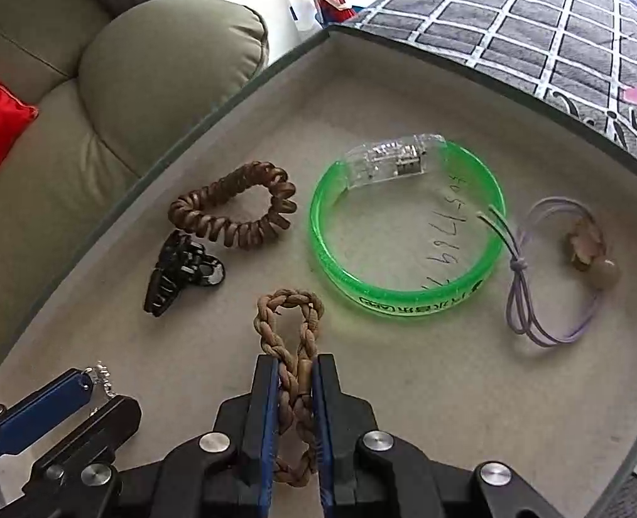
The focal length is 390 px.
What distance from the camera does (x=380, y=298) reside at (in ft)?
0.419

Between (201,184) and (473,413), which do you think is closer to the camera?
(473,413)

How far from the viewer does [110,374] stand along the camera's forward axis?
6.11 inches

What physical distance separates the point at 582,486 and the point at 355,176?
0.152 m

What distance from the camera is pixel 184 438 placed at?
0.445ft

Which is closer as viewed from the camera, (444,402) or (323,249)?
(444,402)

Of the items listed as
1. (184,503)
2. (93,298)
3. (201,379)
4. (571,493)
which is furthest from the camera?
(93,298)

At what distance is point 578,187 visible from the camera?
0.425 feet

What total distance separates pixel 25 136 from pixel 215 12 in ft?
1.312

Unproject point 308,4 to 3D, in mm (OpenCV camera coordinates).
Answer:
(-20, -867, 1113)

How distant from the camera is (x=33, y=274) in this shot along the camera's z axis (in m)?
0.390

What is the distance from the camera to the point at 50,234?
38.5 cm

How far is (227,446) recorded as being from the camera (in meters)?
0.074

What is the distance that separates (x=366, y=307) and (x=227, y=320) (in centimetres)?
5.7

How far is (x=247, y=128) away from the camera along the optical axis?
182mm

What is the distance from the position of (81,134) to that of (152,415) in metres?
0.425

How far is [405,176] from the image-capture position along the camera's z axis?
16.2 cm

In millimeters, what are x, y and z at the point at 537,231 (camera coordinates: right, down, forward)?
(88, -12, 137)

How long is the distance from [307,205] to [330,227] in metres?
0.016

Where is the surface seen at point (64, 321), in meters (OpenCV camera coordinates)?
(-0.126, 0.031, 0.161)

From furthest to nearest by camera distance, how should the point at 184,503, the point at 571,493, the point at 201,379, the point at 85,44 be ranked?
the point at 85,44, the point at 201,379, the point at 571,493, the point at 184,503

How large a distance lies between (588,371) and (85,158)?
0.493 m

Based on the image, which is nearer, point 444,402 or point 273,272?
point 444,402
